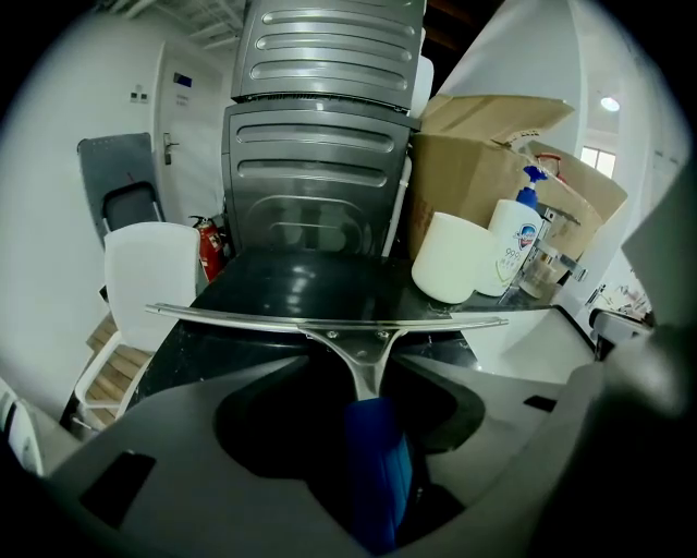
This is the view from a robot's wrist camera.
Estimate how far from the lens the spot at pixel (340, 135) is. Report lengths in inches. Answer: 14 inches or so.
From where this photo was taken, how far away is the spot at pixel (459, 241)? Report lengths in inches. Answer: Roughly 6 inches from the viewpoint.
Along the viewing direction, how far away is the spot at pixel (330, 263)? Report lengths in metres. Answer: That's 0.19 metres.
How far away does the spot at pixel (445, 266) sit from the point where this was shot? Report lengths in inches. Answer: 7 inches or so.
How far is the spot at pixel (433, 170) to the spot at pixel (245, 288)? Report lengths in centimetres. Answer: My estimate is 50 centimetres.
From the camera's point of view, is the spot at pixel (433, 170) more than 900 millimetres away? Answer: No.
